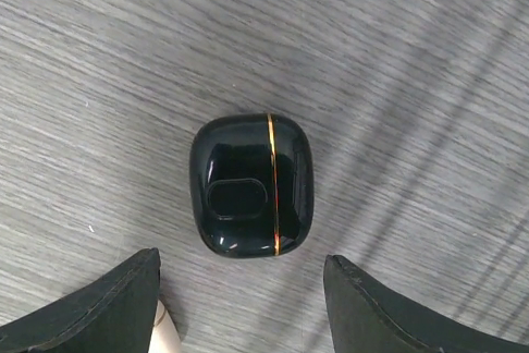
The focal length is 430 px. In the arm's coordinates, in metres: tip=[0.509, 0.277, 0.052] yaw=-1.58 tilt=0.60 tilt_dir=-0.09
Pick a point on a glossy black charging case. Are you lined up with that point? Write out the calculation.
Glossy black charging case: pixel (251, 185)
Where the gripper would land if lowered straight down: (239, 254)
Gap right in the image ≈ 0.005 m
Gap up in the image ≈ 0.026 m
Image right, in the arm's axes = (cos(yaw), sin(yaw)) = (cos(-1.58), sin(-1.58)) = (-0.009, -1.000)
Image up, in the arm's axes = (-sin(yaw), cos(yaw)) = (1.000, -0.009)
Move = gap right × image right + gap up × image up = 0.005 × (-0.009, -1.000) + 0.026 × (1.000, -0.009) = (0.026, -0.005) m
Target = tip + move = (0.509, 0.277) + (0.026, -0.005) = (0.535, 0.272) m
Length of the move = √(0.026² + (-0.005)²) = 0.026 m
Lined up (within 0.02 m)? 0.026 ≥ 0.02, so no
